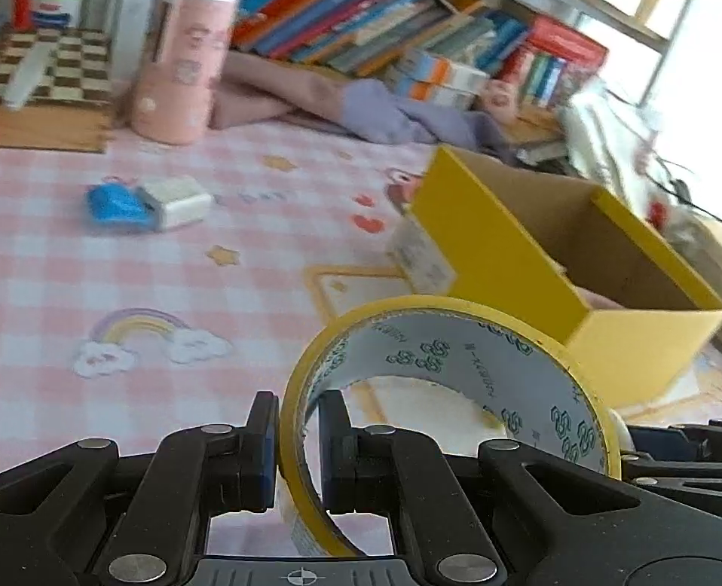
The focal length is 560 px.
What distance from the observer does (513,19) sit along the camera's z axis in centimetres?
87.2

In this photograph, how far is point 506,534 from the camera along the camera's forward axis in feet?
0.26

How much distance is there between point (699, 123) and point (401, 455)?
1.84m

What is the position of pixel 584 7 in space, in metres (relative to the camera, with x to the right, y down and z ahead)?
(0.433, -0.527, 0.904)

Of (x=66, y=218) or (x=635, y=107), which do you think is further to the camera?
(x=635, y=107)

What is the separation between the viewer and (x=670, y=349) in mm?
417

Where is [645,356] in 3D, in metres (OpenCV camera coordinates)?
(0.223, 0.051, 0.400)

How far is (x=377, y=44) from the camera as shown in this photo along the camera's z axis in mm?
806

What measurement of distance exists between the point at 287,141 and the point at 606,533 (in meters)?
0.62

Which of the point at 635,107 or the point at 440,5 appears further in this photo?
the point at 635,107

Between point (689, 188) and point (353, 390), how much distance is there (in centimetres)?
76.3

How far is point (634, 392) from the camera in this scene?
44.7cm

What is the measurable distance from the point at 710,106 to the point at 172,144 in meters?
1.65

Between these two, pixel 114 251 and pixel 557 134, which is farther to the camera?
pixel 557 134

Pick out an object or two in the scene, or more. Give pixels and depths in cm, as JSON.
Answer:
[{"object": "yellow tape roll", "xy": [461, 351], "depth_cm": 15.1}]

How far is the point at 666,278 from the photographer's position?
19.36 inches

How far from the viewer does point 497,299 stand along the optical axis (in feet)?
1.28

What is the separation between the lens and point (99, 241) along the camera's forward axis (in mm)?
383
